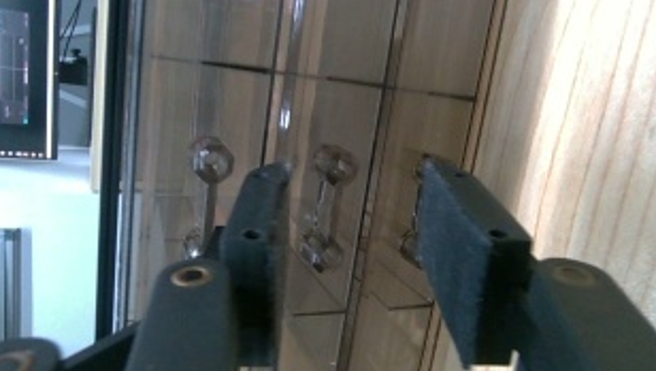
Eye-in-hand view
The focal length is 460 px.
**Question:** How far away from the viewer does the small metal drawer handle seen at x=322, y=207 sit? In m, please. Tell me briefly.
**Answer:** The small metal drawer handle seen at x=322, y=207 sits about 0.116 meters away.

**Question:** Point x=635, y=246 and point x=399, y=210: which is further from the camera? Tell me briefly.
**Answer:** The more distant is point x=399, y=210.

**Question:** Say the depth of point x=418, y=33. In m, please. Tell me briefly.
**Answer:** Roughly 0.118 meters from the viewpoint.

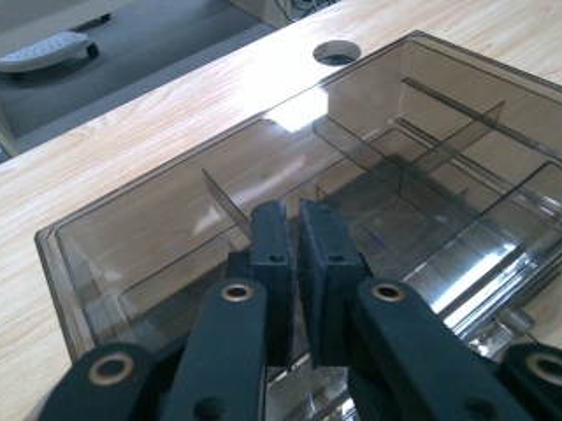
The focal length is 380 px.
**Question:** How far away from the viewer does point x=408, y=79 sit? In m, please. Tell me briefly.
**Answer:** Point x=408, y=79 sits about 0.239 meters away.

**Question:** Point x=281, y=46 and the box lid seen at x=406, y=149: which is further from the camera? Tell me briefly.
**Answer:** The more distant is point x=281, y=46.

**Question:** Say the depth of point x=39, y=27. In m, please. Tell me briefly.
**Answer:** Roughly 1.051 meters from the viewpoint.

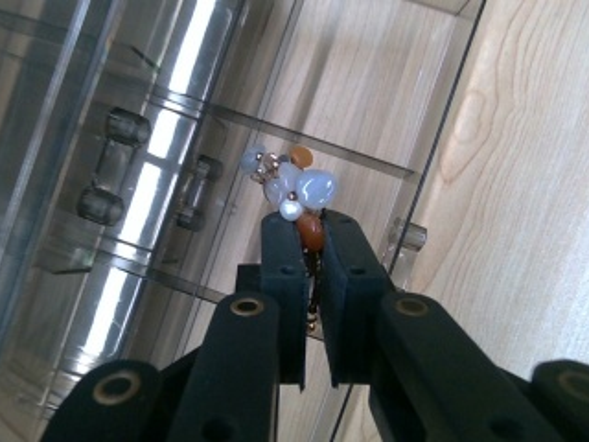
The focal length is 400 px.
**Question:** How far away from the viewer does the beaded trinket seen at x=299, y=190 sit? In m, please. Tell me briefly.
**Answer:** The beaded trinket seen at x=299, y=190 sits about 0.111 meters away.

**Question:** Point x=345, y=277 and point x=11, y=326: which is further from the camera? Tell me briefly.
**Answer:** The more distant is point x=11, y=326.

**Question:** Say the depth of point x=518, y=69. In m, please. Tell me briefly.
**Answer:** Roughly 0.189 meters from the viewpoint.

